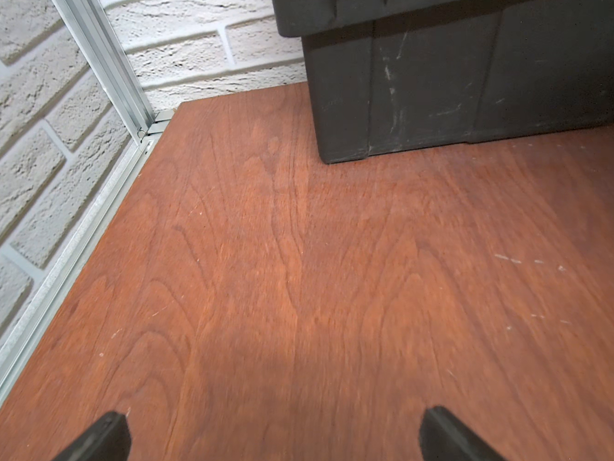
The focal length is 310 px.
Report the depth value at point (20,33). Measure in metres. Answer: 0.289 m.
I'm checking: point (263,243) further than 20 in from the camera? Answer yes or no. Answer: No
